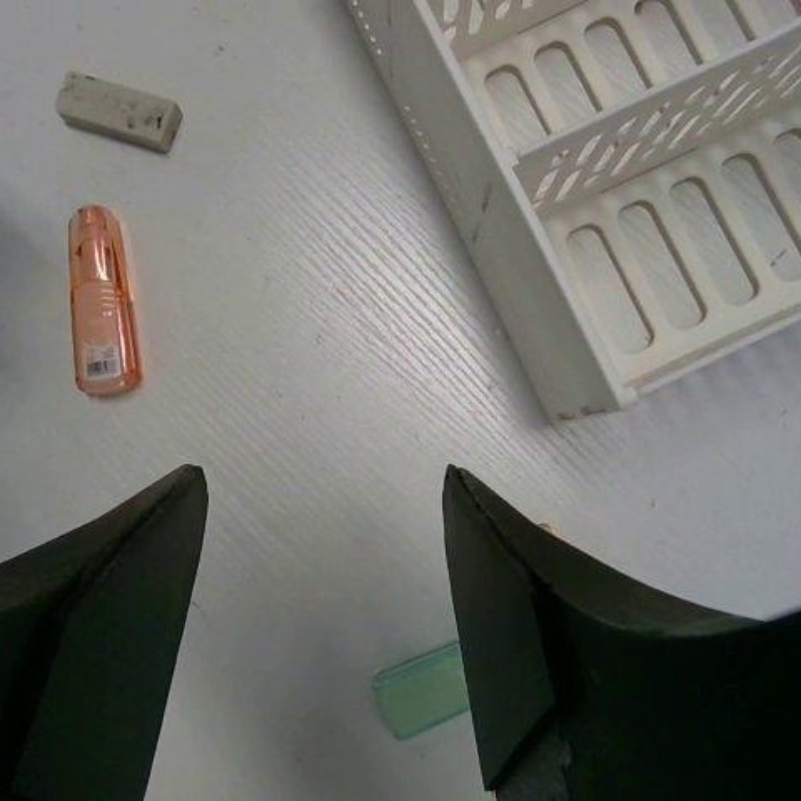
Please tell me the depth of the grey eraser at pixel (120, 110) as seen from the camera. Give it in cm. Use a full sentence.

The camera is separated from the grey eraser at pixel (120, 110) by 29.3 centimeters.

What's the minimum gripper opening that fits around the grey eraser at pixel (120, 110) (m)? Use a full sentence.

A gripper closing on the grey eraser at pixel (120, 110) needs an opening of about 0.023 meters.

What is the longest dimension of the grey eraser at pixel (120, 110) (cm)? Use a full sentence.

The longest measurement of the grey eraser at pixel (120, 110) is around 5.7 centimeters.

